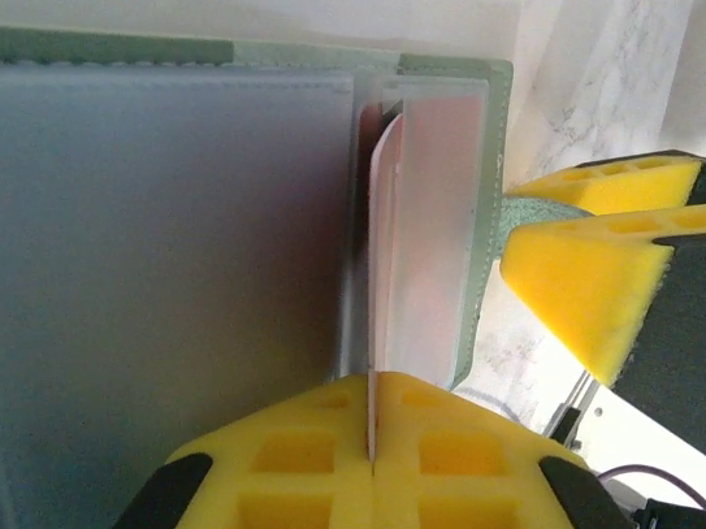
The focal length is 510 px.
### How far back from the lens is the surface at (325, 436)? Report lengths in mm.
Maybe 70 mm.

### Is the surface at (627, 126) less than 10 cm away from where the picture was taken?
no

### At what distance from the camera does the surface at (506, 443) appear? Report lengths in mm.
About 66 mm from the camera.

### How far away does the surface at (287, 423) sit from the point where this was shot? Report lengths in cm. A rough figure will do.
About 7 cm from the camera.

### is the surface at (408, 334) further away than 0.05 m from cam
yes

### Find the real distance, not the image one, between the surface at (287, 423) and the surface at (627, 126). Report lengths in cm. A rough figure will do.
approx 33 cm

